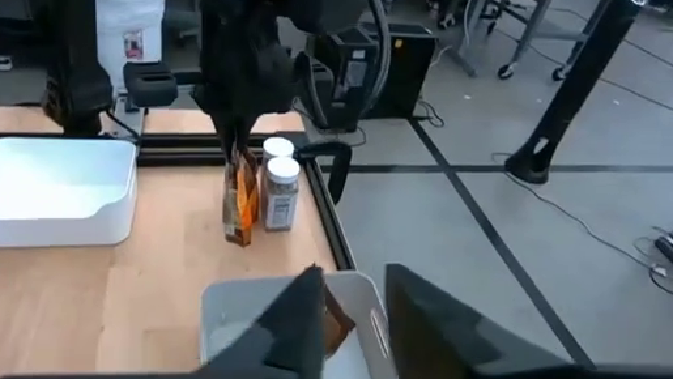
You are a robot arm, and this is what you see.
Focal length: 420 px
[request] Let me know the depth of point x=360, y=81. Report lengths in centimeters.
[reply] 229
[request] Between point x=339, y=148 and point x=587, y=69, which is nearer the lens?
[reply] point x=339, y=148
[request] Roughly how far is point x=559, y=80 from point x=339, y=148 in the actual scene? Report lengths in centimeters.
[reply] 358
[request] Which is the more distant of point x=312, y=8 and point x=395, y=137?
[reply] point x=395, y=137
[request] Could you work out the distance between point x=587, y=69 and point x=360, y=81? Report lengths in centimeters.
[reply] 108
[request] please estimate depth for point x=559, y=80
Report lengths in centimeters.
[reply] 371
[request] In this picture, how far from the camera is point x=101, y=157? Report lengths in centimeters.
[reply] 60
